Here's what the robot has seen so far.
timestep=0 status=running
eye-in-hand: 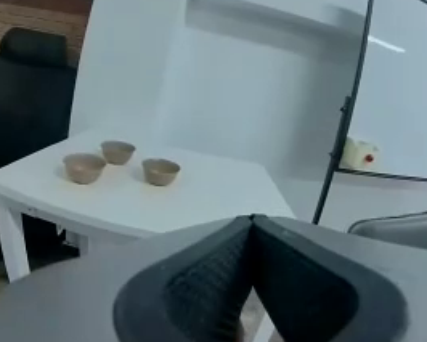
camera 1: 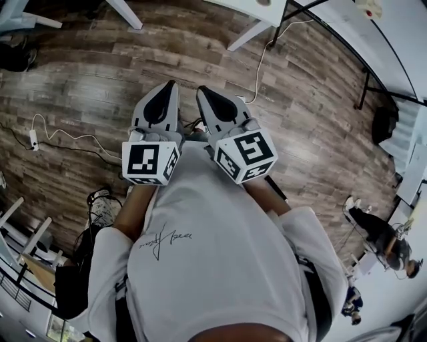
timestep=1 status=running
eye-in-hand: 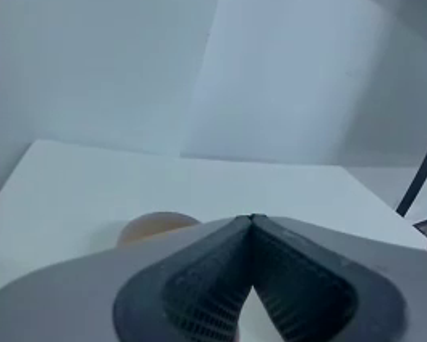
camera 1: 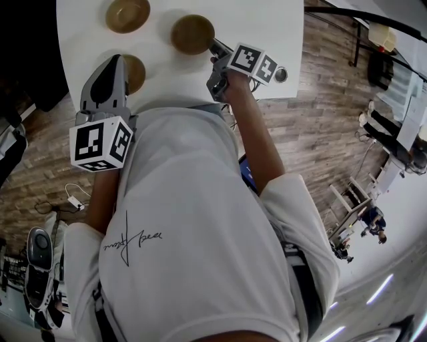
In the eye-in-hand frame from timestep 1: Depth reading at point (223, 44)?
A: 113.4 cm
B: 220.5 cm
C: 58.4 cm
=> C: 58.4 cm
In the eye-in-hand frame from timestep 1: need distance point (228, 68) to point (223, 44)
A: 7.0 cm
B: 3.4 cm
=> A: 7.0 cm
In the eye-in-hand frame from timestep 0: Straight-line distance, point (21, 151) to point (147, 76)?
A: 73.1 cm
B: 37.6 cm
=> A: 73.1 cm
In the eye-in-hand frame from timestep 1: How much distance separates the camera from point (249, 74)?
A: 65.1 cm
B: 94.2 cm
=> A: 65.1 cm
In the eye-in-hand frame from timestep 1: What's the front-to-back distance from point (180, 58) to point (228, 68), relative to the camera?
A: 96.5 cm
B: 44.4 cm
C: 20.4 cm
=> C: 20.4 cm
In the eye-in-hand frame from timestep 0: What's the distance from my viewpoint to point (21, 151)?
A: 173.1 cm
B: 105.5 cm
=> B: 105.5 cm
